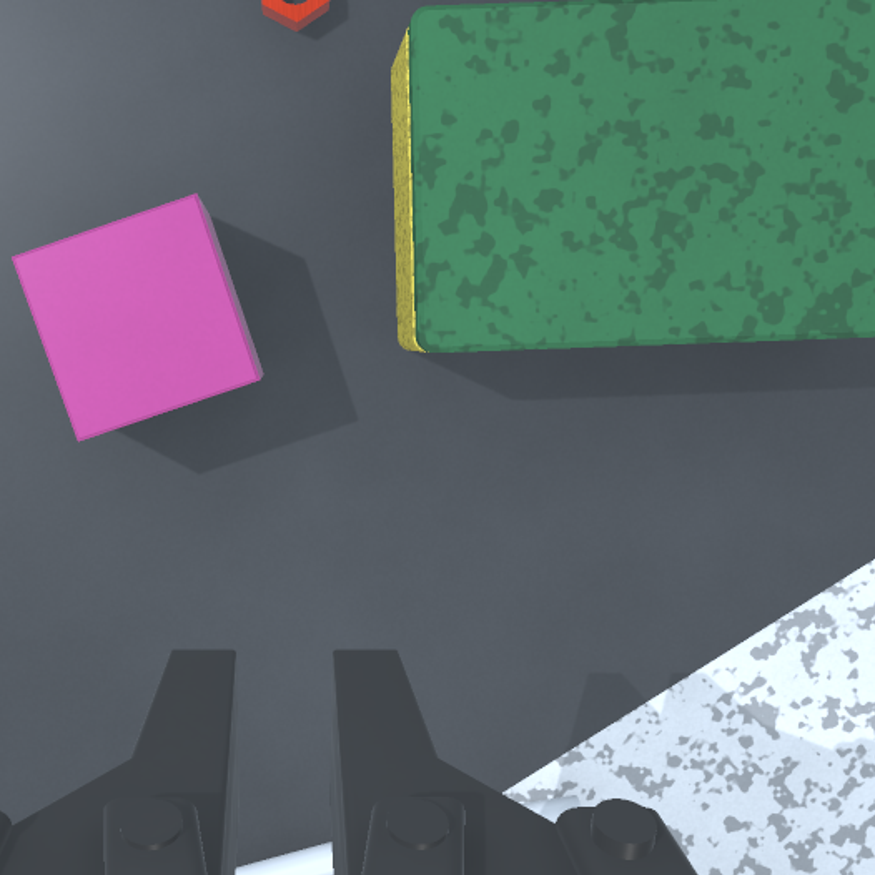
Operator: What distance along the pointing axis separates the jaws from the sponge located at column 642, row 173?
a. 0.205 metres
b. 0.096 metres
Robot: b. 0.096 metres
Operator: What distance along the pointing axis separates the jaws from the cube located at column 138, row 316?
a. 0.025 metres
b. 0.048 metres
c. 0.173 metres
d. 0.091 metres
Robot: d. 0.091 metres
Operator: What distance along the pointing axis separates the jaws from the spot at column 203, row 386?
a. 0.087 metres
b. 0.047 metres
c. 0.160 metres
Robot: a. 0.087 metres
